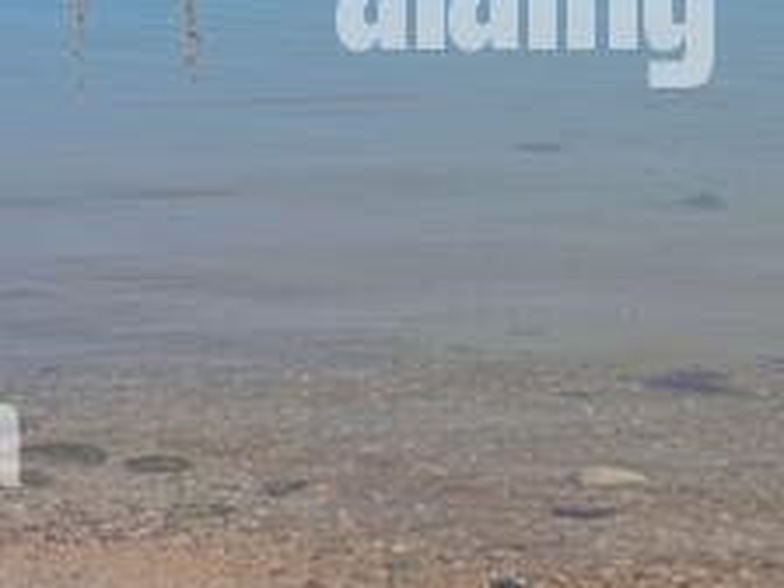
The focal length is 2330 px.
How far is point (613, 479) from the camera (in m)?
6.766
